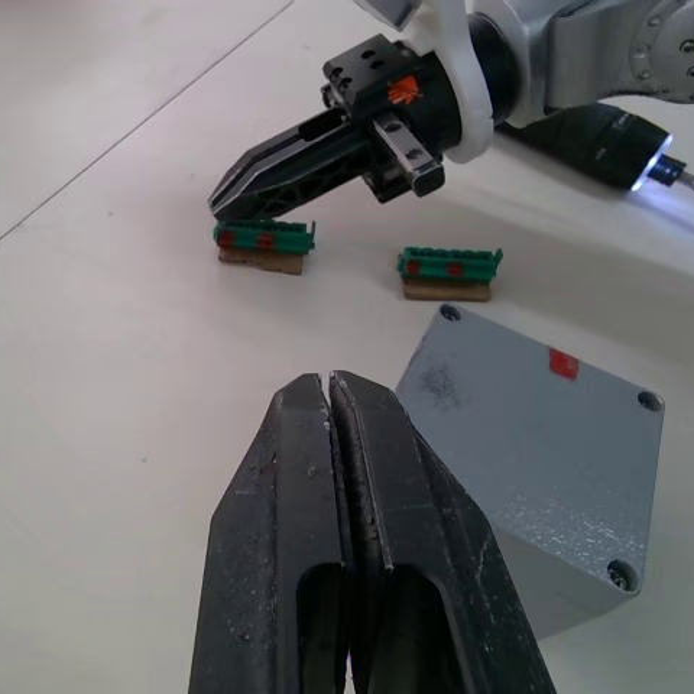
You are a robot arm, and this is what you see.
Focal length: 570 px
Which side of the lid do I nudge, right or left, so it ends up closer to the middle of the image?
right
Pushing it toward the image centre, which direction does the lid go: right or left?
left
